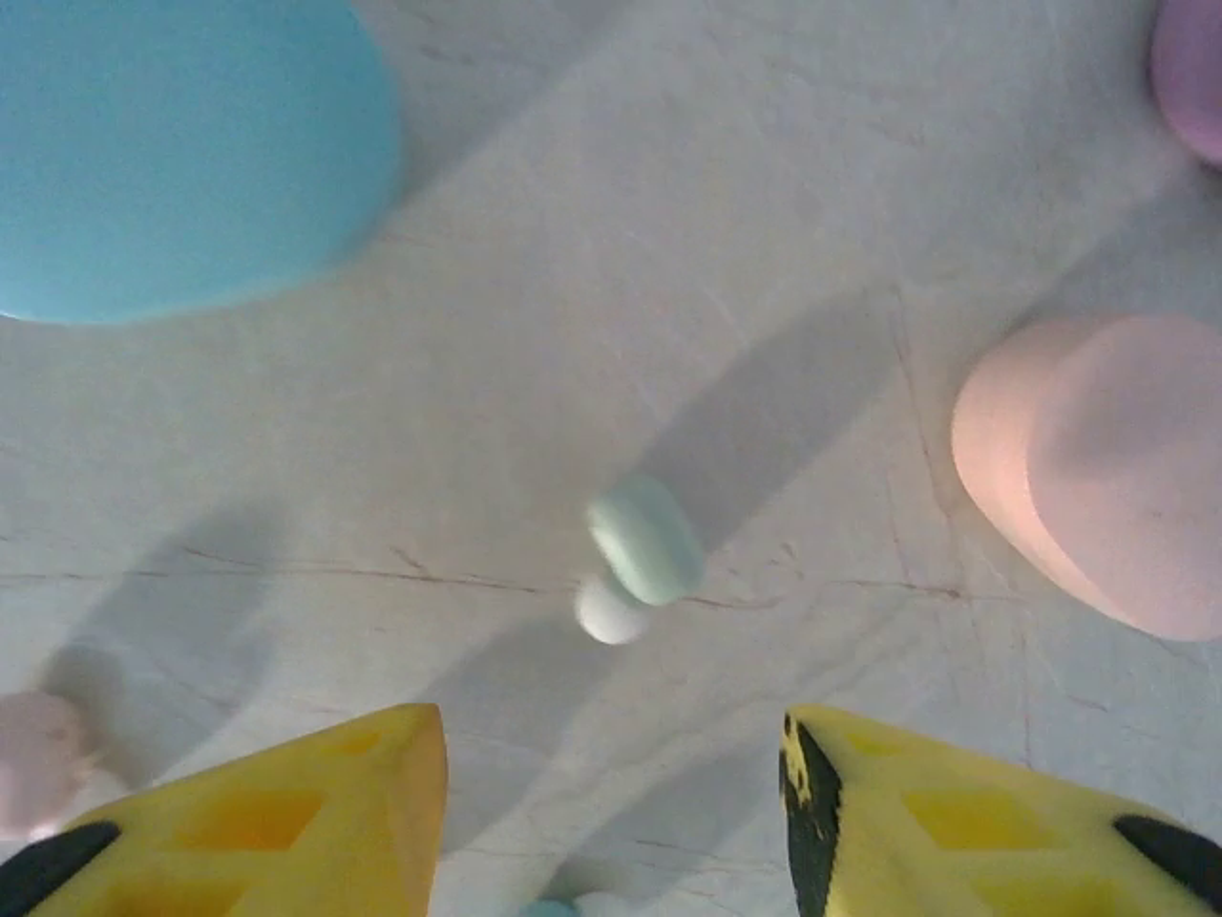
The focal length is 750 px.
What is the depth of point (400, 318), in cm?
11.5
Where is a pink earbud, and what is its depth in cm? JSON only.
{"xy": [35, 767], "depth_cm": 10.9}
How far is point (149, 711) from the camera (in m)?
0.121
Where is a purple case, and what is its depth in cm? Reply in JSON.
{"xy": [1194, 79], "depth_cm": 12.5}
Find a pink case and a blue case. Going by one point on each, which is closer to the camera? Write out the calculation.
Pink case: pixel (1108, 480), depth ≈ 11.2 cm
Blue case: pixel (174, 155), depth ≈ 8.4 cm
Compare the depths: 8.4 < 11.2
Closer to the camera: blue case
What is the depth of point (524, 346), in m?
0.119
